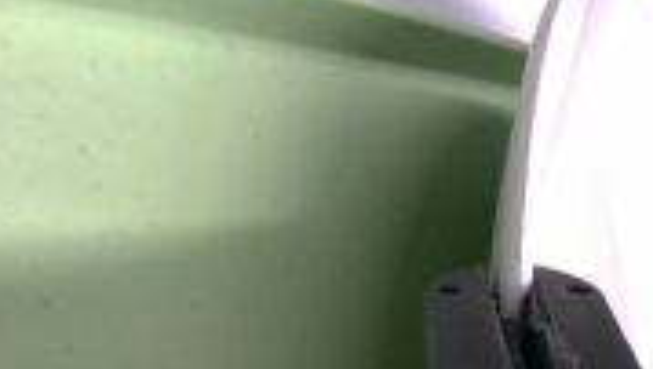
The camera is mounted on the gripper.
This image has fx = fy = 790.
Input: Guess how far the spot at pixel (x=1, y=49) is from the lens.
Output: The estimated depth of the spot at pixel (x=1, y=49) from the camera is 10.8 centimetres.
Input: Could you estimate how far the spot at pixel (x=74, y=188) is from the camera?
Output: The camera is separated from the spot at pixel (x=74, y=188) by 11.0 centimetres.
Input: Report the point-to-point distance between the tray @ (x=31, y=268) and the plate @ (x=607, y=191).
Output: Straight-line distance, the tray @ (x=31, y=268) to the plate @ (x=607, y=191): 16.5 centimetres.
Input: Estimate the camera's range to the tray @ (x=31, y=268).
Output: The tray @ (x=31, y=268) appears at a camera distance of 10.2 centimetres.
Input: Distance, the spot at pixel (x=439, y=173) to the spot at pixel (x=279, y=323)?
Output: The spot at pixel (x=439, y=173) and the spot at pixel (x=279, y=323) are 6.7 centimetres apart.
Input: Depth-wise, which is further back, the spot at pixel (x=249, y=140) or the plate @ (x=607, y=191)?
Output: Of the spot at pixel (x=249, y=140) and the plate @ (x=607, y=191), the more remote from the camera is the plate @ (x=607, y=191).
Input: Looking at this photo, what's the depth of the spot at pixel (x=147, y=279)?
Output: Relative to the camera, the spot at pixel (x=147, y=279) sits at a depth of 11.5 centimetres.
